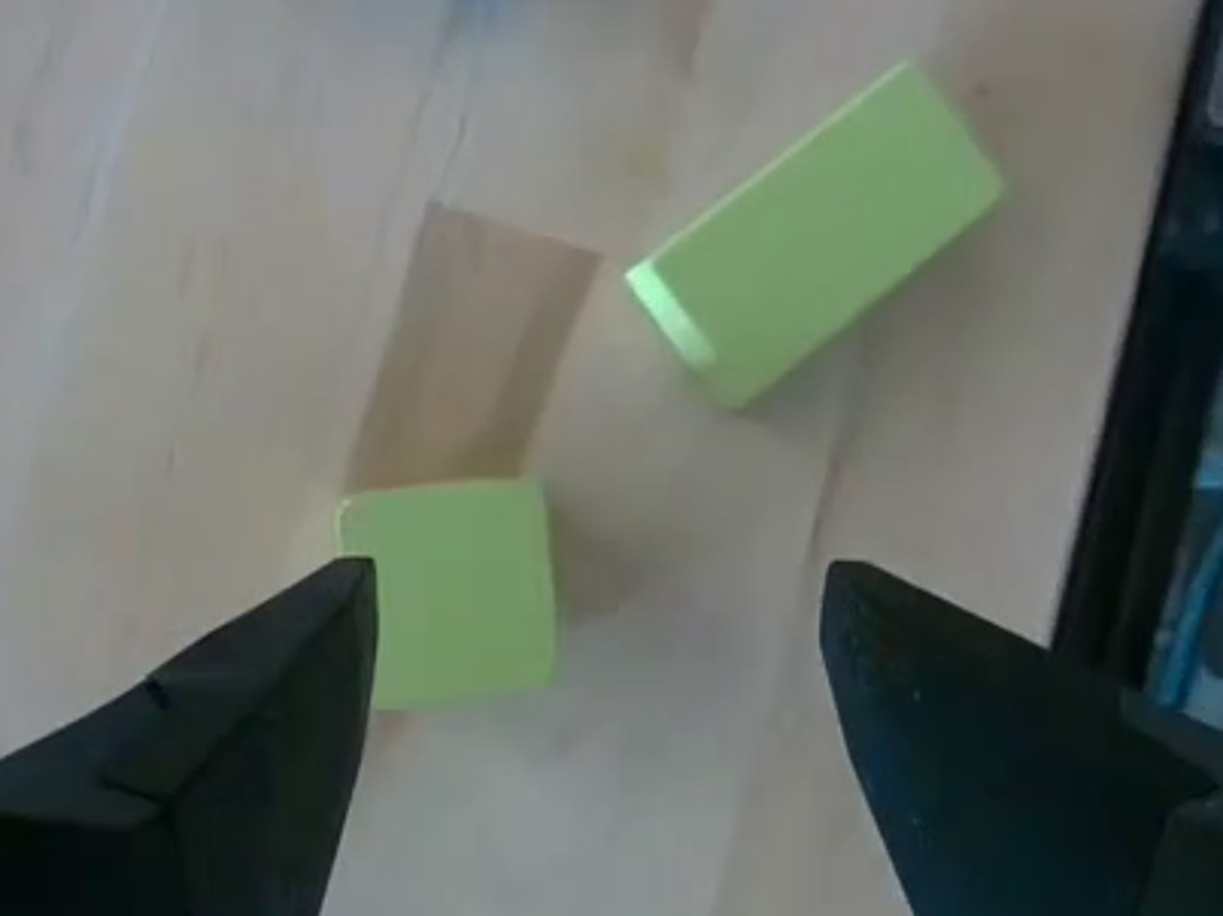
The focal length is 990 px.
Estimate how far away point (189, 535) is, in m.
0.157
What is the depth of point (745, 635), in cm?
17.0
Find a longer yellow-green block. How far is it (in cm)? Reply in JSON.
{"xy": [817, 235], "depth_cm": 16.0}
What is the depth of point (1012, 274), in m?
0.178
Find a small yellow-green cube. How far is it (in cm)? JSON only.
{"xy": [453, 589], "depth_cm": 14.2}
